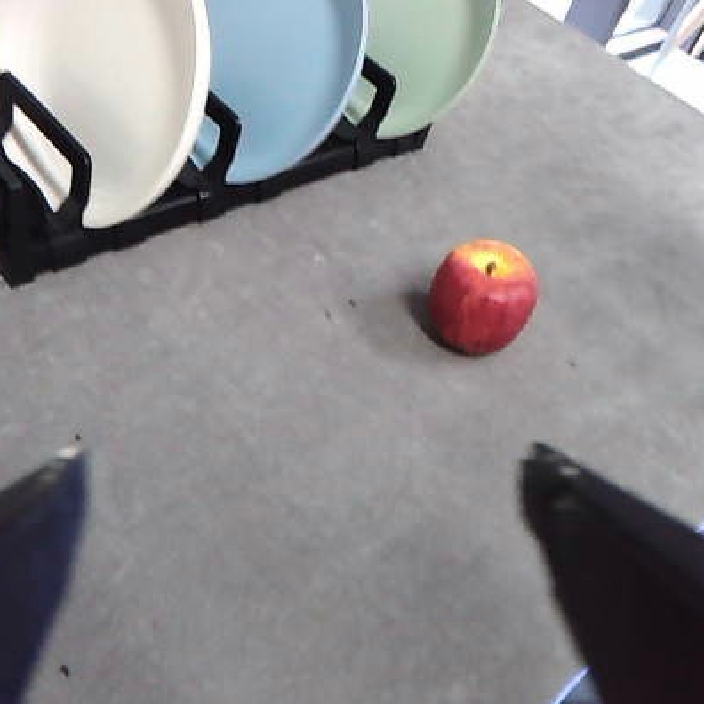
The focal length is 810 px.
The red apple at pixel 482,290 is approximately 0.067 meters in width.
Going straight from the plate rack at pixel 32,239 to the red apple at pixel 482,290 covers 0.288 meters.
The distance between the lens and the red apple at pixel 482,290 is 0.523 meters.
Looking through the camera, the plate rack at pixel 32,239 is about 0.507 meters away.
